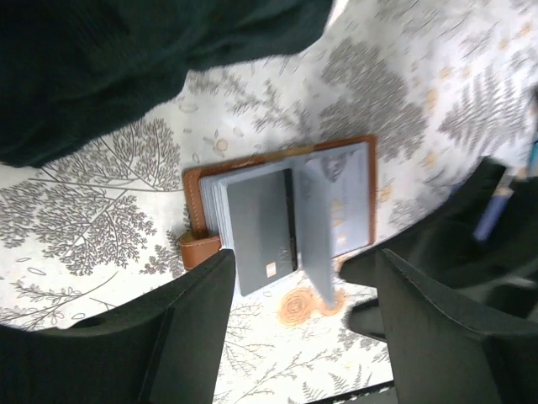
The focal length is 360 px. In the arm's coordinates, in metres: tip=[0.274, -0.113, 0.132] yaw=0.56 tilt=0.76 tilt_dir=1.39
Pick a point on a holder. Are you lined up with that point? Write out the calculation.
Holder: pixel (196, 181)
Where the gripper would land if lowered straight down: (214, 184)
Gap right in the picture ≈ -0.012 m
Gap up in the picture ≈ 0.004 m
Picture right, in the arm's axes = (cos(yaw), sin(yaw)) = (cos(0.56), sin(0.56)) = (0.847, 0.531)
Picture up, in the arm's axes = (-sin(yaw), cos(yaw)) = (-0.531, 0.847)
Move = gap right × picture right + gap up × picture up = -0.012 × (0.847, 0.531) + 0.004 × (-0.531, 0.847) = (-0.012, -0.003) m
New position = tip + move = (0.274, -0.113) + (-0.012, -0.003) = (0.262, -0.116) m
Distance to move = √((-0.012)² + (-0.003)²) = 0.012 m
Lined up (within 0.02 m)? 0.012 < 0.02, so yes
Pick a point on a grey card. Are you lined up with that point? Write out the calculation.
Grey card: pixel (261, 224)
Where the gripper would land if lowered straight down: (214, 184)
Gap right in the picture ≈ 0.031 m
Gap up in the picture ≈ -0.034 m
Picture right, in the arm's axes = (cos(yaw), sin(yaw)) = (cos(0.56), sin(0.56)) = (0.847, 0.531)
Picture up, in the arm's axes = (-sin(yaw), cos(yaw)) = (-0.531, 0.847)
Move = gap right × picture right + gap up × picture up = 0.031 × (0.847, 0.531) + (-0.034) × (-0.531, 0.847) = (0.044, -0.012) m
New position = tip + move = (0.274, -0.113) + (0.044, -0.012) = (0.318, -0.125) m
Distance to move = √(0.044² + (-0.012)²) = 0.046 m
Lined up (within 0.02 m)? 0.046 ≥ 0.02, so no
